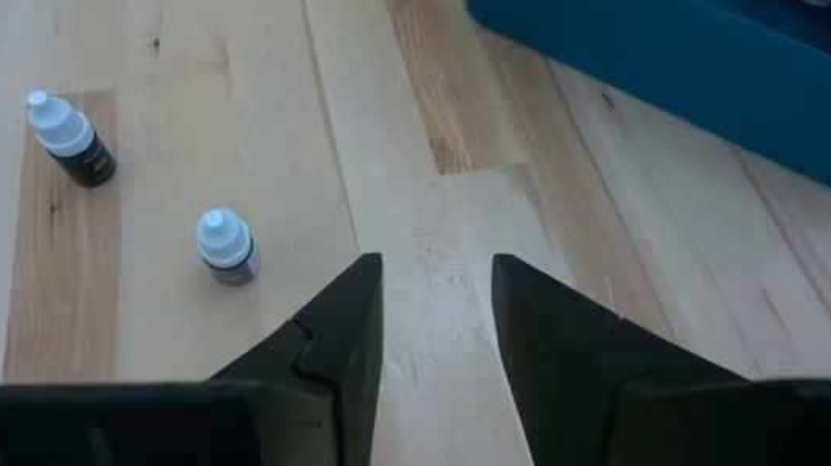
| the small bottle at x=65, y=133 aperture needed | 0.7 in |
